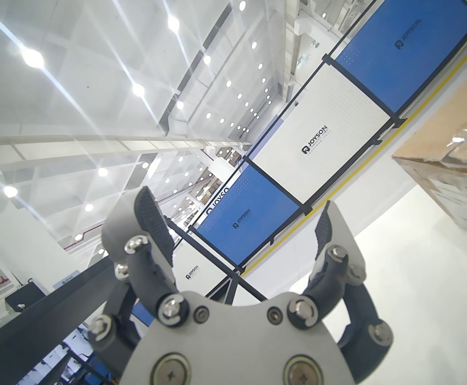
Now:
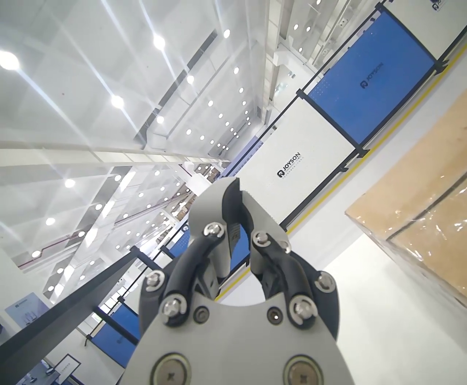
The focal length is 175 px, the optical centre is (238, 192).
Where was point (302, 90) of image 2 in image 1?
[328, 55]
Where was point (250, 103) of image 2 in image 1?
[270, 80]
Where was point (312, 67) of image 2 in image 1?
[338, 33]
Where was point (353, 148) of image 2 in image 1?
[388, 117]
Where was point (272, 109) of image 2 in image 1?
[294, 85]
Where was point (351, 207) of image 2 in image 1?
[400, 148]
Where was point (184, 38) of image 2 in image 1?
[198, 16]
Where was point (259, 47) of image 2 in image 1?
[278, 16]
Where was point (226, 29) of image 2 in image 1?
[241, 1]
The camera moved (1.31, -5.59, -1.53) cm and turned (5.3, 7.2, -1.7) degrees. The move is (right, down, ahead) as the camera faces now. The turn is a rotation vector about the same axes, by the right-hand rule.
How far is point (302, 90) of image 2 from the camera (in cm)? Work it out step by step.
In image 1: (328, 55)
Lens distortion: too large to triangulate
Depth by eye ~ 209.3 cm
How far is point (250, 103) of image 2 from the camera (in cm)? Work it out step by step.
In image 1: (270, 80)
Lens distortion: small
Without the rotation = (270, 80) rotated by (-5.3, -7.2, 1.7) degrees = (249, 104)
Parallax in x = 249 - 250 = -1 px, too small to triangulate
Depth by eye ~ 1361.6 cm
